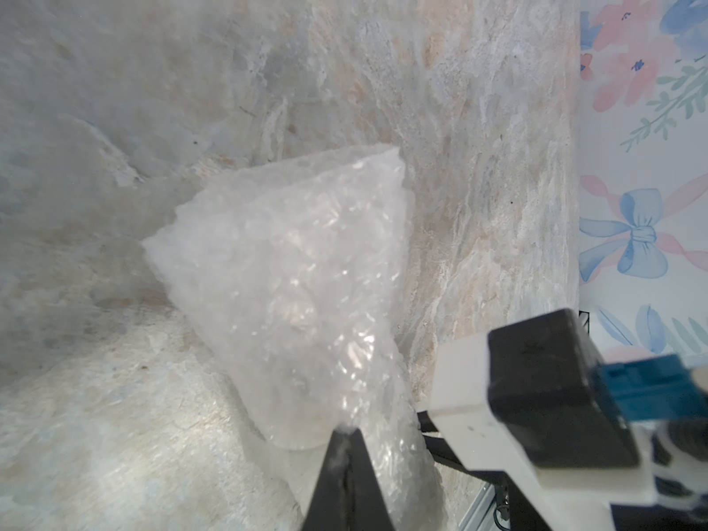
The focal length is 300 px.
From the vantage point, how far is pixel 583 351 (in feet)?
0.257

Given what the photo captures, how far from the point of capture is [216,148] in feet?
0.430

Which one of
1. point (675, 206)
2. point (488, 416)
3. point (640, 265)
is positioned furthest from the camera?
point (640, 265)

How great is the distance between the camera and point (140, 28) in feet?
0.366

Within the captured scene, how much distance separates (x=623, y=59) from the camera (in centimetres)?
46.8

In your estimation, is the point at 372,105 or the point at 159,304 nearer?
the point at 159,304

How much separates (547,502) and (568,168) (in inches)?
19.36

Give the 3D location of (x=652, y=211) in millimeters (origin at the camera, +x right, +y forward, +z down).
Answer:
(482, 493, -82)

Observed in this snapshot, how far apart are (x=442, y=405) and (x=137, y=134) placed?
0.143 metres

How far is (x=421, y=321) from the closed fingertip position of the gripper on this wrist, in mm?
149

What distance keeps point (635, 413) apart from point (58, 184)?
0.184 metres

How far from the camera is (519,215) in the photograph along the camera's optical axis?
32.7 centimetres

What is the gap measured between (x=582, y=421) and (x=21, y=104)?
0.182 metres

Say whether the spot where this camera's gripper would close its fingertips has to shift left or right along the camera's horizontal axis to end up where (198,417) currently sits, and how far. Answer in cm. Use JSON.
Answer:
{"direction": "left", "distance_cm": 7.0}

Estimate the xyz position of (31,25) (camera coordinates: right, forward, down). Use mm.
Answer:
(-104, 94, -73)

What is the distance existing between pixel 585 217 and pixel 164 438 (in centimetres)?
67.9

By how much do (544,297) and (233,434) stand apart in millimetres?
415

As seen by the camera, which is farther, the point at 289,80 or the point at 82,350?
the point at 289,80

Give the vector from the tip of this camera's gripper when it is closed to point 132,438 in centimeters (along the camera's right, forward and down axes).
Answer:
(-9.0, 2.5, 1.5)

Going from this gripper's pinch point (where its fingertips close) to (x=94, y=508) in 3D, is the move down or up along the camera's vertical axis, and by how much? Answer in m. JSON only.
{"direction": "down", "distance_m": 0.038}

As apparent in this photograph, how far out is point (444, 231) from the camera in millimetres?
241

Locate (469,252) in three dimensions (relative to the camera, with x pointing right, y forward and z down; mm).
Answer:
(103, 269, -11)

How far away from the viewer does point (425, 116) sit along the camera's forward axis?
21.7 cm

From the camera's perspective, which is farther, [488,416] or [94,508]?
[94,508]

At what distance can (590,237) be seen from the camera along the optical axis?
55.8cm

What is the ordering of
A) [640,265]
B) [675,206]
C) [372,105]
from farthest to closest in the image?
[640,265]
[675,206]
[372,105]

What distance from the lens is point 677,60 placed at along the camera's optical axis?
17.08 inches
